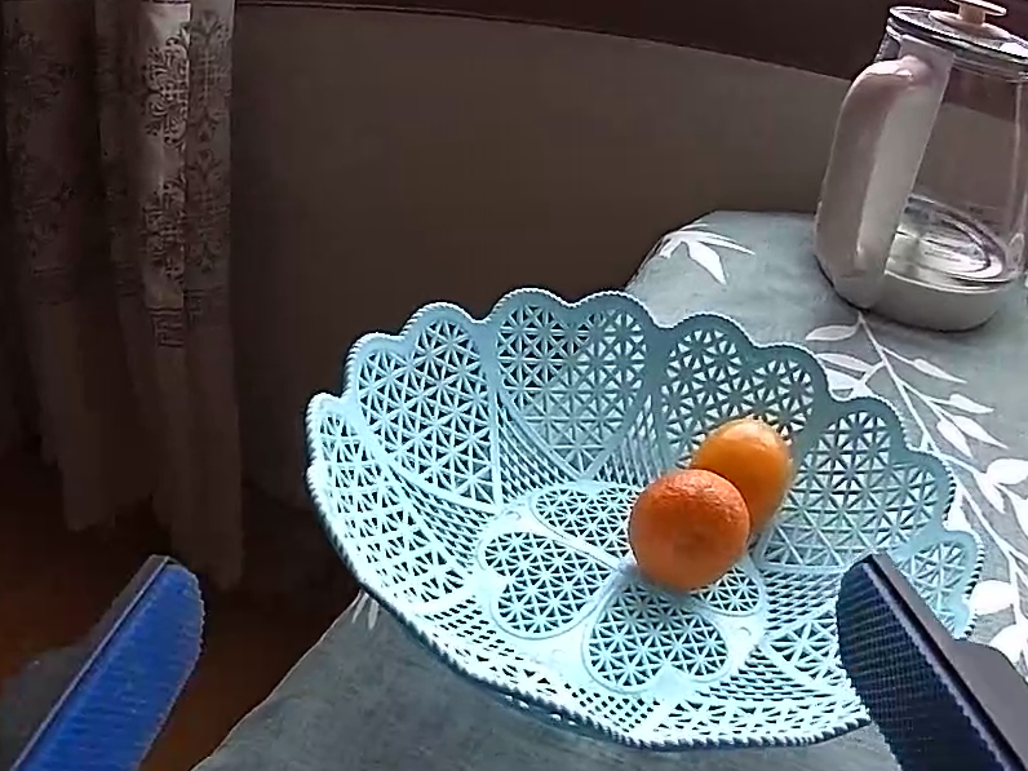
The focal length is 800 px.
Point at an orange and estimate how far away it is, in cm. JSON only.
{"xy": [688, 524], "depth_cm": 24.6}
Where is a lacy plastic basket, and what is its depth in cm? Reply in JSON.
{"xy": [481, 466], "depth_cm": 30.0}
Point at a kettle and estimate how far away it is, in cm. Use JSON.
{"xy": [933, 158], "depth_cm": 44.6}
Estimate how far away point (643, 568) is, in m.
0.256
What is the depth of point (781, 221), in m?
0.577
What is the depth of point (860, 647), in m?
0.102
